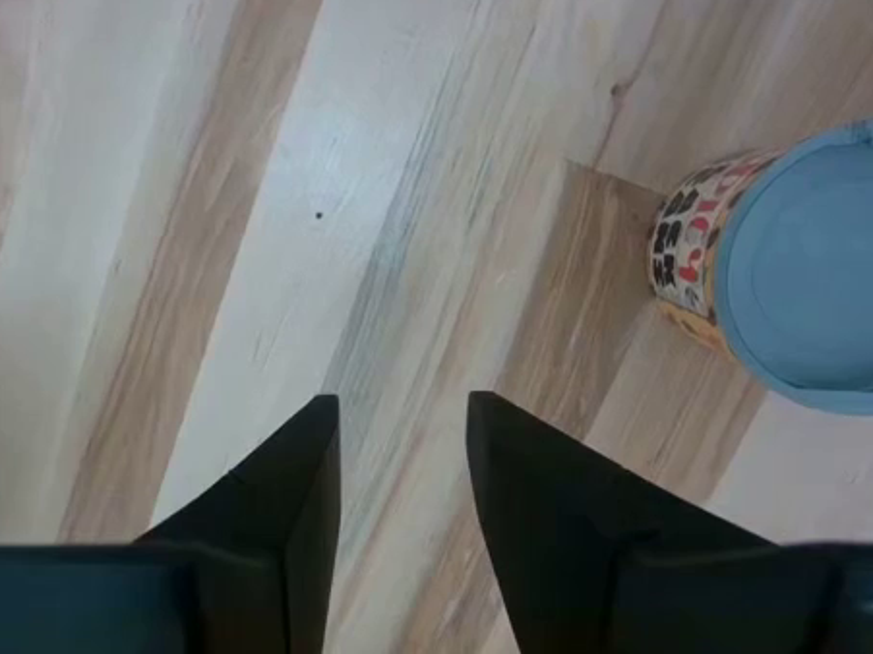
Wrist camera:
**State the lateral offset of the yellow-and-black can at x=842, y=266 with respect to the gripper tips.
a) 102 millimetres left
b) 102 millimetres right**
b

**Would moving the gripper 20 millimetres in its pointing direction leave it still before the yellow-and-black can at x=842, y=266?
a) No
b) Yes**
b

